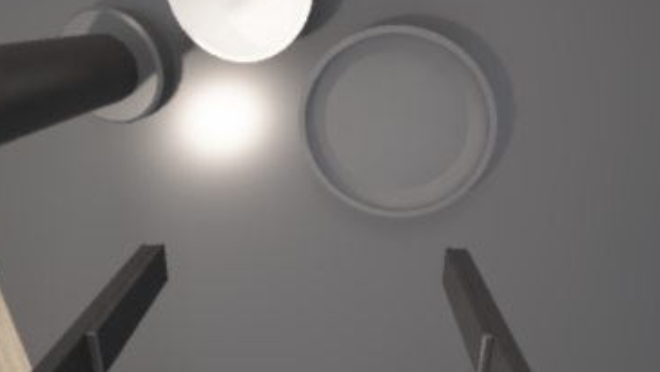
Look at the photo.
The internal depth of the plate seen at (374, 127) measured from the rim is 0.5 inches.
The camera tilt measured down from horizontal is 63 deg.
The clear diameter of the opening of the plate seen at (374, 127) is 5.3 inches.
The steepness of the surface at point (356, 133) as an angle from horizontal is 0 deg.
